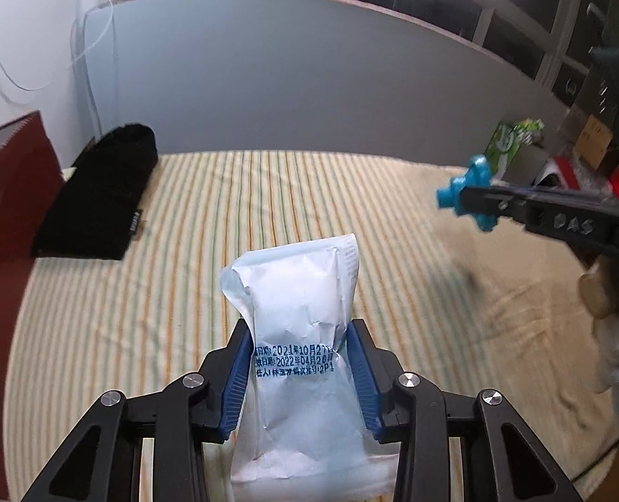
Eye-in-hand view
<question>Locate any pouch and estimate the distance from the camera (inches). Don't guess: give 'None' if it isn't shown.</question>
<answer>[302, 362], 4 inches</answer>
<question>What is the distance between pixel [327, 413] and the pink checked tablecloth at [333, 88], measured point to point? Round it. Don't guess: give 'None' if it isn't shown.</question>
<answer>None</answer>
